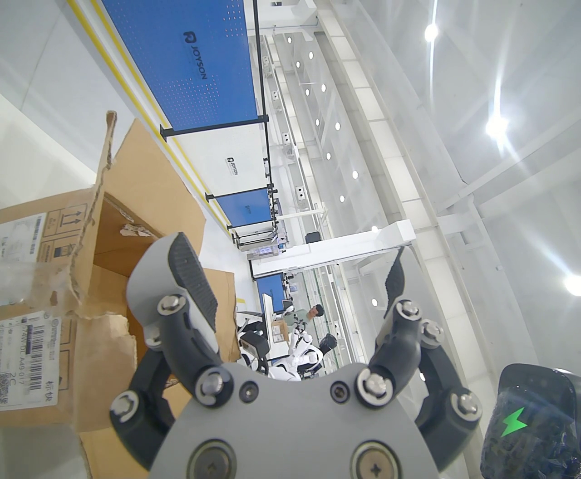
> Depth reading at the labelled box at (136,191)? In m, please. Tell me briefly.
0.30 metres from the camera.
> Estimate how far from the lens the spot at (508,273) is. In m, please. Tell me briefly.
3.85 metres, roughly.
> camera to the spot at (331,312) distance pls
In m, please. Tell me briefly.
Close to 7.37 metres.
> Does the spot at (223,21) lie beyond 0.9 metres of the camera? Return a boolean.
true
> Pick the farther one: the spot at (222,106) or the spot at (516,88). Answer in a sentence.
The spot at (516,88) sits farther back.
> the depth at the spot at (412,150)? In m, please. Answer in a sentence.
It's about 5.24 metres away.
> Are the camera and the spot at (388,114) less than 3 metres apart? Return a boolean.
false
